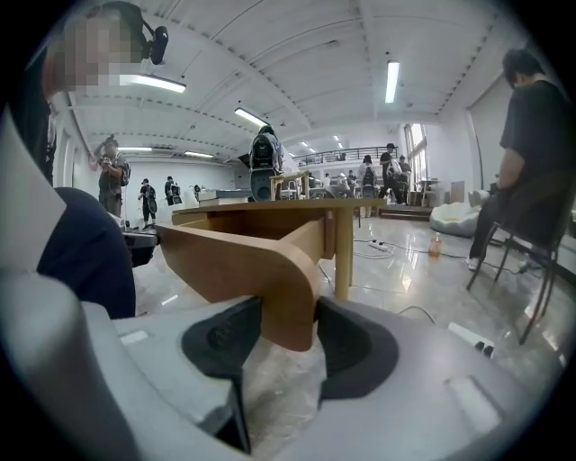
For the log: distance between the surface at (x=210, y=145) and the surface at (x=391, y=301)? 6.30 meters
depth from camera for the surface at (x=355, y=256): 1.03 meters
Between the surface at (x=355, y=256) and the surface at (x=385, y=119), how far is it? 4.15 meters
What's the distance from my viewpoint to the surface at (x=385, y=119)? 2.61 meters
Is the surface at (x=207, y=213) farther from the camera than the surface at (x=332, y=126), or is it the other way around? The surface at (x=332, y=126)
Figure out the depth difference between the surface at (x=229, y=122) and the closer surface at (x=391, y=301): 2.72 meters
